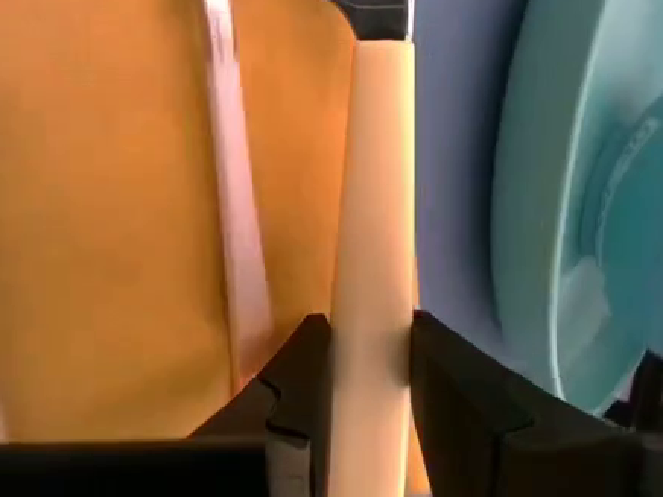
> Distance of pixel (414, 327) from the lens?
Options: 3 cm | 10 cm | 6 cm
10 cm
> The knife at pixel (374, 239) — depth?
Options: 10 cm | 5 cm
10 cm
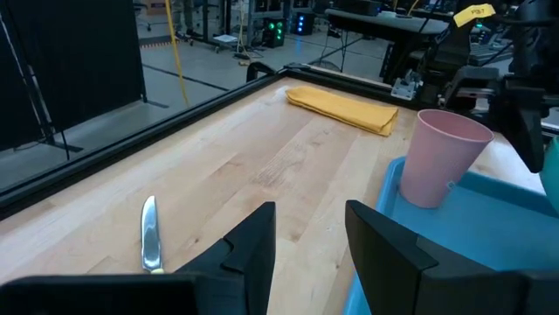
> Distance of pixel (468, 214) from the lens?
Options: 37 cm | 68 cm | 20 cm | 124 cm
37 cm
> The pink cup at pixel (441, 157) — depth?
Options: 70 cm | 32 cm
32 cm
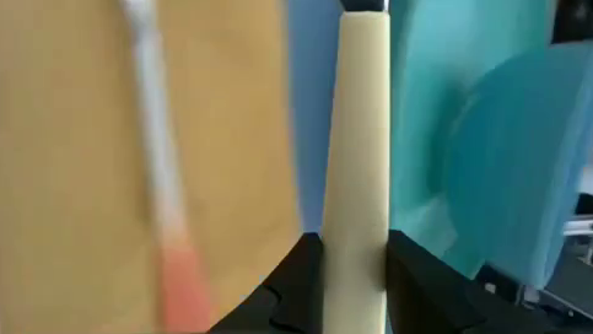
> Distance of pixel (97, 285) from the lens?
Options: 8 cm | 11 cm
11 cm
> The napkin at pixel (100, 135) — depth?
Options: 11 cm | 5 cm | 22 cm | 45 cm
11 cm
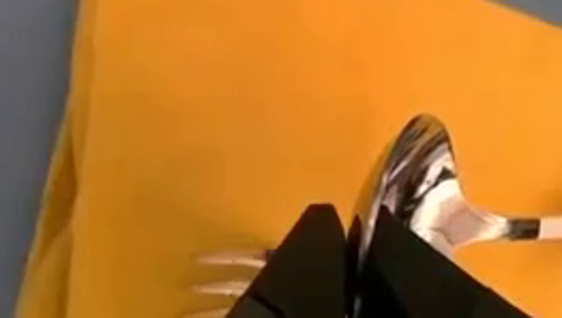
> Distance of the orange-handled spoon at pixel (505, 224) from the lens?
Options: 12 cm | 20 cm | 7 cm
20 cm
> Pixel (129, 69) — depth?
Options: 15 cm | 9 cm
15 cm
